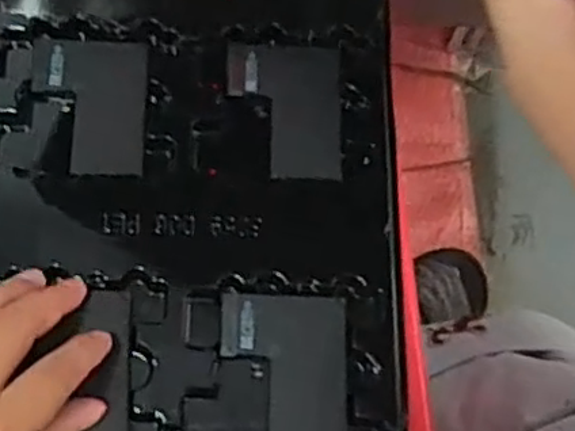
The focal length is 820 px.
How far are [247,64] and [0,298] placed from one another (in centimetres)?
18.1

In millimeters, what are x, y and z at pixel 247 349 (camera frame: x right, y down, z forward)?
(-19, 64, 385)

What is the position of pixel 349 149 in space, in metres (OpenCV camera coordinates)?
(0.031, -0.034, 0.428)

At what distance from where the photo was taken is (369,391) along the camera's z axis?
1.251ft

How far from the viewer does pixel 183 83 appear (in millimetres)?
427

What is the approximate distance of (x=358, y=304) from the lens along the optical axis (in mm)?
397

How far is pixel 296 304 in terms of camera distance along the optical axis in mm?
396

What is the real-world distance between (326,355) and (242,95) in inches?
5.67

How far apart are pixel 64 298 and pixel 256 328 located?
9.2 centimetres

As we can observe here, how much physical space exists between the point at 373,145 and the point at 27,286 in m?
0.186

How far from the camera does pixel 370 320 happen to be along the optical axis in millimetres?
394

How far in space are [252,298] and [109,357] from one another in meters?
0.074

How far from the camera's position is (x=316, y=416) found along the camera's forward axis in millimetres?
379

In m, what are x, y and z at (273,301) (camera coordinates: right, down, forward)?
(-0.007, 0.042, 0.395)

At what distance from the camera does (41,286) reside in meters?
0.360

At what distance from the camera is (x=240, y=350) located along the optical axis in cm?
38.5

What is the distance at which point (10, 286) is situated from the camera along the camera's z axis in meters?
0.354
